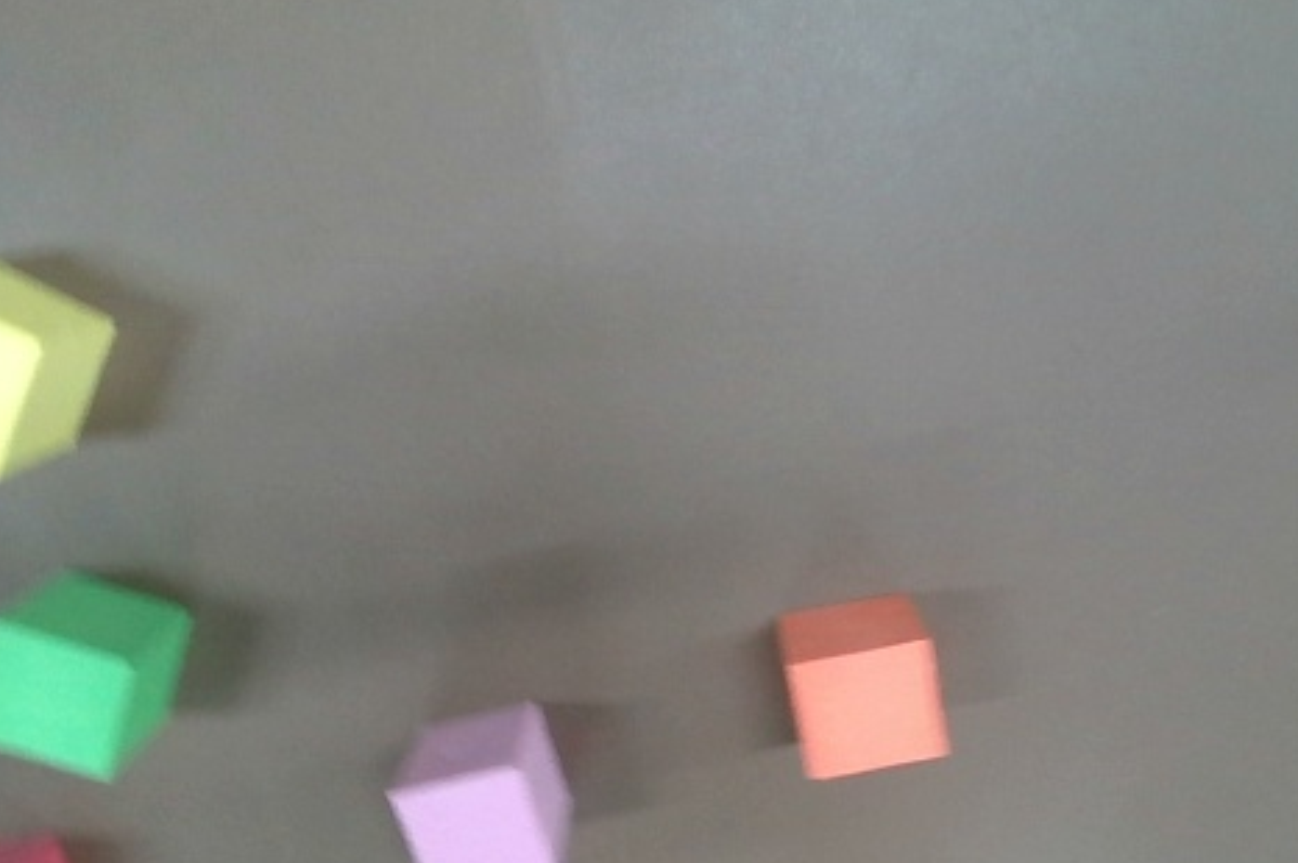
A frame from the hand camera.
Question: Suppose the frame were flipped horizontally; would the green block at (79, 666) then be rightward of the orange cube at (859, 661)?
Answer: yes

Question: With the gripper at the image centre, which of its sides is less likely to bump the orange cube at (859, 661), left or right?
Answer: left

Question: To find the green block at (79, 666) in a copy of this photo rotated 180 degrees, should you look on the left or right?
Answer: right

